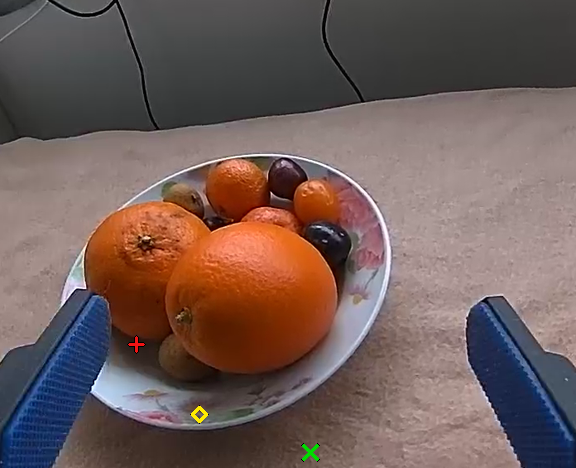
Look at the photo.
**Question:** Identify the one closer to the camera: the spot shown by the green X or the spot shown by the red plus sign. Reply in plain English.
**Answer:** Of the spot shown by the green X and the spot shown by the red plus sign, the camera is closer to the spot shown by the green X.

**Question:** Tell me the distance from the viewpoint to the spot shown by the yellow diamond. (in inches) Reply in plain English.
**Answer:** The z-distance from the camera to the spot shown by the yellow diamond is 8.0 inches.

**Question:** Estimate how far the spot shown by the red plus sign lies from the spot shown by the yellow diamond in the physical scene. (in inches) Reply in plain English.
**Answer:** The segment joining the spot shown by the yellow diamond and the spot shown by the red plus sign has a length of 2.6 inches.

